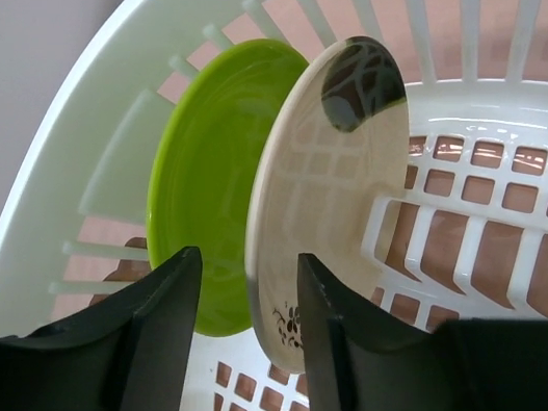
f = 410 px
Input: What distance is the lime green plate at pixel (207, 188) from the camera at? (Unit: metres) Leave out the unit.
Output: 0.179
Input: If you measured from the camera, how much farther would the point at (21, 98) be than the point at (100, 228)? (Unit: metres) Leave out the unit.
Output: 0.156
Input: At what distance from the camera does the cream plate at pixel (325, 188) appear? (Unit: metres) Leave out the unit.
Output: 0.184
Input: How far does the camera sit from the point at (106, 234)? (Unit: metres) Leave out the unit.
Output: 0.222
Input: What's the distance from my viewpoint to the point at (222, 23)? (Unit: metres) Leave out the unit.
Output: 0.184
